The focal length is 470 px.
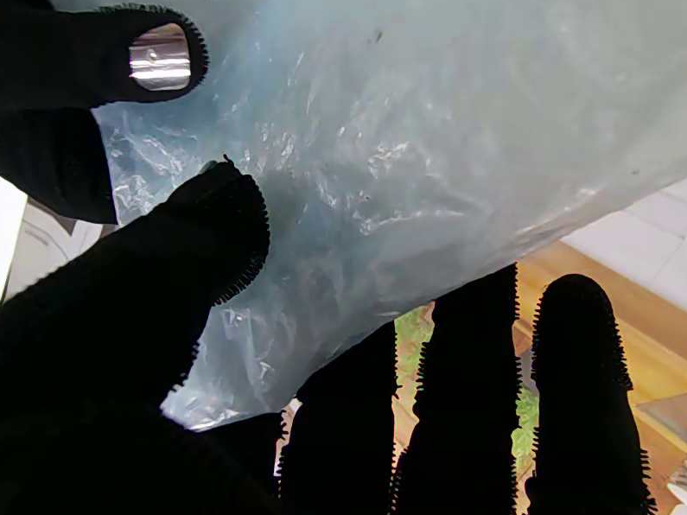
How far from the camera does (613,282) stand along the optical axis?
1.360 ft

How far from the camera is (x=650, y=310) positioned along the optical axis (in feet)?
1.287

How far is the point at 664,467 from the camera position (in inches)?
13.99

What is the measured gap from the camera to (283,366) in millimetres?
116

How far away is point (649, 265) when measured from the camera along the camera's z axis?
40.1 centimetres

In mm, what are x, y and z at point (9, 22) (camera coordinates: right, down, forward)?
(-77, -54, 106)

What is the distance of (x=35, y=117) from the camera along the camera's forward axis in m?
0.134

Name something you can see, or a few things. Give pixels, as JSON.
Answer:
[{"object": "film", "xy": [445, 98]}]

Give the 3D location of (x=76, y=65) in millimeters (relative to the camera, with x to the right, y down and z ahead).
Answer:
(-62, -44, 108)

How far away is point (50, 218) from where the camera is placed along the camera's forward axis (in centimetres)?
106.3

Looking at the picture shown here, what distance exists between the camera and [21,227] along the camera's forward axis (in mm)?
1119
